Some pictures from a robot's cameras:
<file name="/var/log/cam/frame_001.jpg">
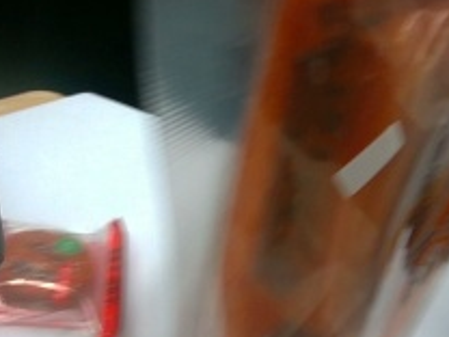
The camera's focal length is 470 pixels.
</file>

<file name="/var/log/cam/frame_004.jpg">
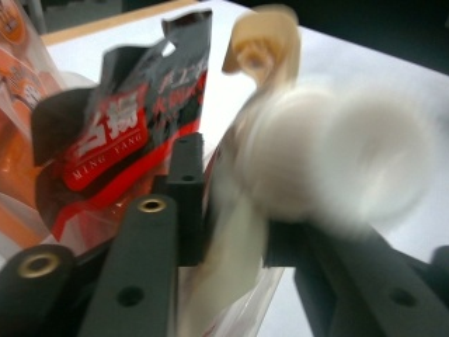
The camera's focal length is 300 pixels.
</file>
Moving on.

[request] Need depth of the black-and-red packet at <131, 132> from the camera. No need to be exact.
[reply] About 12 cm.
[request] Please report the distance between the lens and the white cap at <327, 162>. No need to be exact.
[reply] Depth: 8 cm.
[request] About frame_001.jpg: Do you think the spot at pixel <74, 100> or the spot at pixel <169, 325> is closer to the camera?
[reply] Should be the spot at pixel <169, 325>.
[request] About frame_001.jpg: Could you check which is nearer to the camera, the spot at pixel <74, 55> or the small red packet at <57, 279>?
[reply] It looks like the small red packet at <57, 279> is nearer.
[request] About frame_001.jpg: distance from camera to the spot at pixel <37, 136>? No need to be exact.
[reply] Roughly 47 cm from the viewpoint.
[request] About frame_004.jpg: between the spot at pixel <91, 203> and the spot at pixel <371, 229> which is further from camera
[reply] The spot at pixel <91, 203> lies farther out.
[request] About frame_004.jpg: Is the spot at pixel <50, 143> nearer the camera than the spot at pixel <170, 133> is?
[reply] Yes
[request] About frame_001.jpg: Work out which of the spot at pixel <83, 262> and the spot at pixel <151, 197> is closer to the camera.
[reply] The nearer one is the spot at pixel <83, 262>.
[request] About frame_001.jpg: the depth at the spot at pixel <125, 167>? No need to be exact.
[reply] It's 45 cm away.
